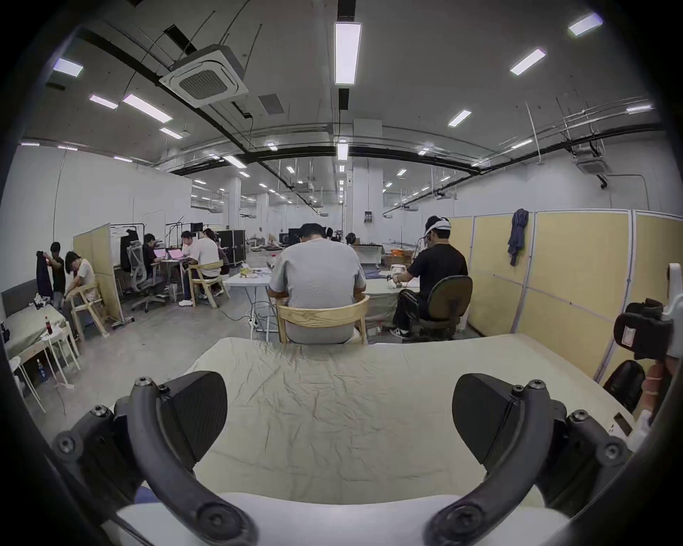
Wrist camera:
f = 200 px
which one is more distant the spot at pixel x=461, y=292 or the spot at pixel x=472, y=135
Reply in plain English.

For the spot at pixel x=461, y=292 versus the spot at pixel x=472, y=135, the deeper object is the spot at pixel x=472, y=135.

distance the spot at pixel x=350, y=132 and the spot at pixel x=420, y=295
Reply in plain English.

The distance from the spot at pixel x=350, y=132 to the spot at pixel x=420, y=295 is 7.0 m.

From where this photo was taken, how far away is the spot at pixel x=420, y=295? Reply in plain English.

From the viewpoint of this photo, the spot at pixel x=420, y=295 is 1.6 m away.

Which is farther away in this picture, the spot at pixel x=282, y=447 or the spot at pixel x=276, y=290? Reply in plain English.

Of the spot at pixel x=282, y=447 and the spot at pixel x=276, y=290, the camera is farther from the spot at pixel x=276, y=290.

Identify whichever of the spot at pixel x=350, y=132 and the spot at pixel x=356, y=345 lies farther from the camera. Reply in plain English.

Of the spot at pixel x=350, y=132 and the spot at pixel x=356, y=345, the camera is farther from the spot at pixel x=350, y=132.

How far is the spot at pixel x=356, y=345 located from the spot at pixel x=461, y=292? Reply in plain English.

As the crow flies, the spot at pixel x=356, y=345 to the spot at pixel x=461, y=292 is 0.9 m.

